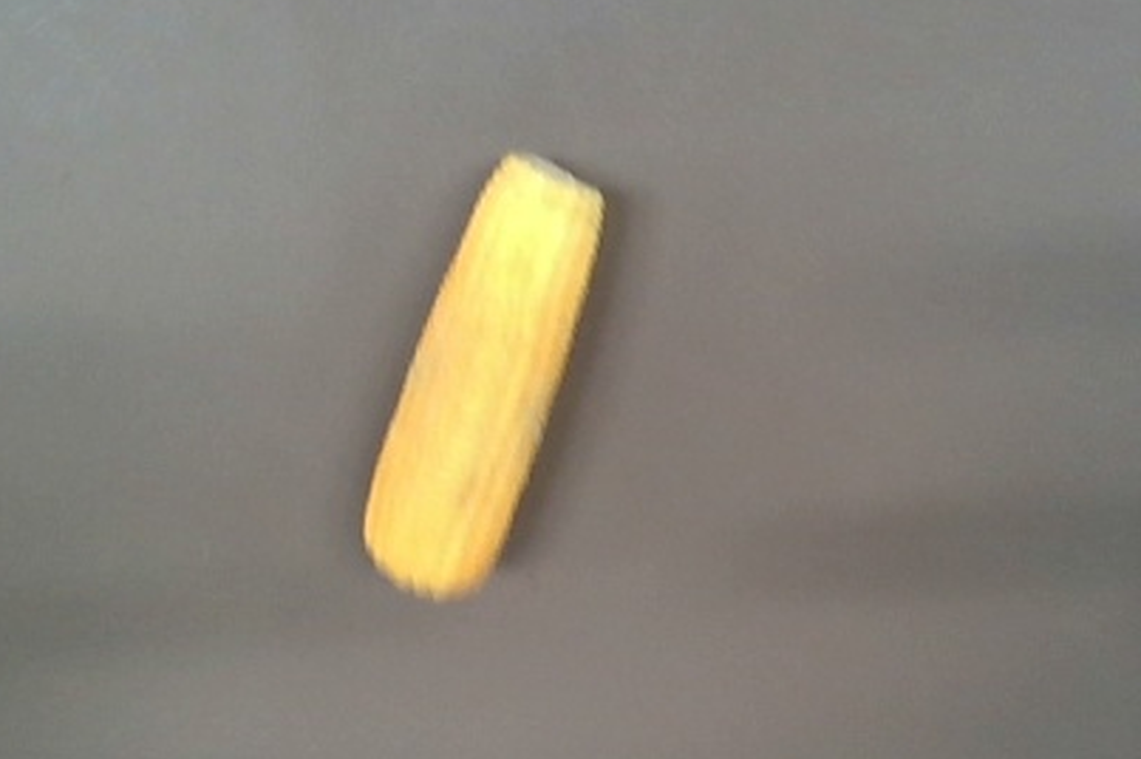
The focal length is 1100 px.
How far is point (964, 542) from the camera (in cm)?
42.4
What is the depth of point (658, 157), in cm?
37.7
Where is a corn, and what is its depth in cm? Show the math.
Position in the image: (494, 346)
Edge pixels: (412, 589), (554, 165)
Apparent size = sqrt((554 - 412)^2 + (589 - 165)^2) = 447 px
Actual size: about 15.5 cm
Depth = focal length * actual size / apparent size = 1100 * 15.5 / 447 = 38.1 cm
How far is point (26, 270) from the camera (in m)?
0.402
